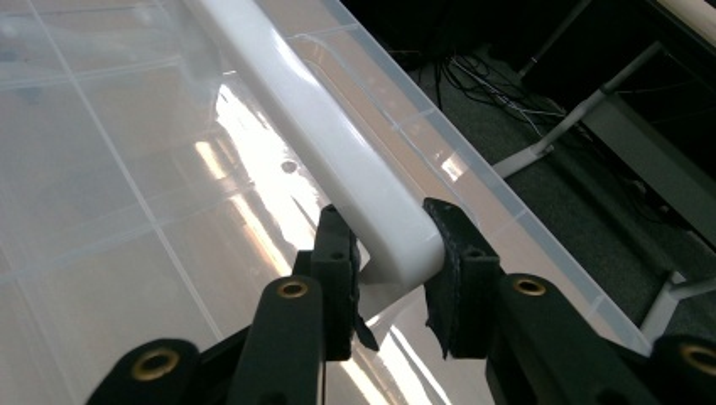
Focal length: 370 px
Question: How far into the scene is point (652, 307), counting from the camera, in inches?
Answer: 52.7 in

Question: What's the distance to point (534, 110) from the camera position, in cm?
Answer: 177.1 cm

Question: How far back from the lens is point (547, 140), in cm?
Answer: 152.1 cm

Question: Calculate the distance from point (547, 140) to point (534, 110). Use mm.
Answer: 320 mm

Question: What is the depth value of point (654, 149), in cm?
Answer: 129.4 cm

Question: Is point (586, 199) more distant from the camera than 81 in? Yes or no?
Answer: No

